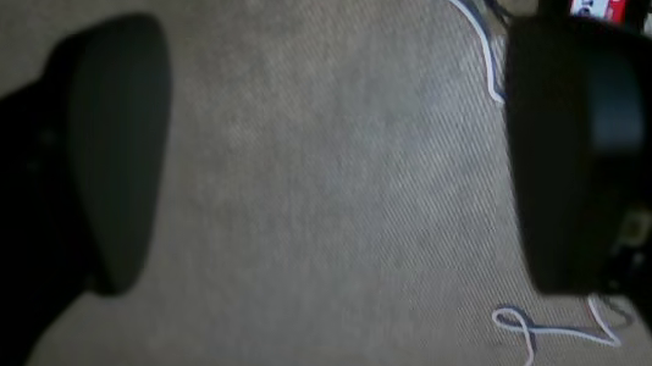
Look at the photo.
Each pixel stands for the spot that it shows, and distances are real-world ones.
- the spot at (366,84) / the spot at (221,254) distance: 430 mm
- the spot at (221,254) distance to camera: 1120 mm
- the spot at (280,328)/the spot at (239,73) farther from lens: the spot at (280,328)
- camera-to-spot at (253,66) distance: 838 mm
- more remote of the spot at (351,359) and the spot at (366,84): the spot at (351,359)
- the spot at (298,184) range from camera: 980 mm
